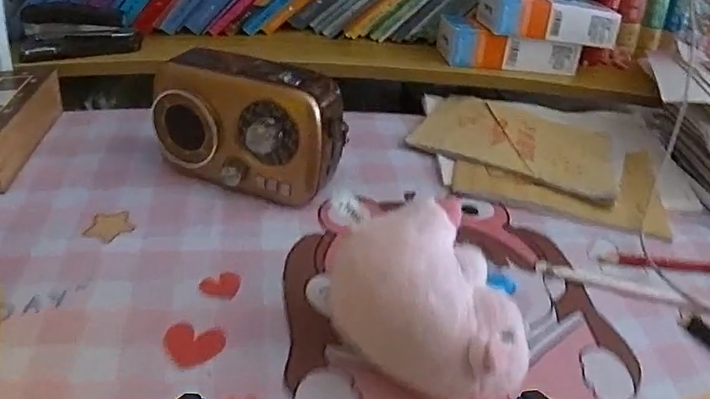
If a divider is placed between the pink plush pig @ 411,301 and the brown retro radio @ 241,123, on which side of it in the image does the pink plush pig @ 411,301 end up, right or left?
right
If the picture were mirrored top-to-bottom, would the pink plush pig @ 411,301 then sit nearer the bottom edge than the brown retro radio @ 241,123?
no
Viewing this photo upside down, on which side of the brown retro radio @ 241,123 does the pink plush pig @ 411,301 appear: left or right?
left
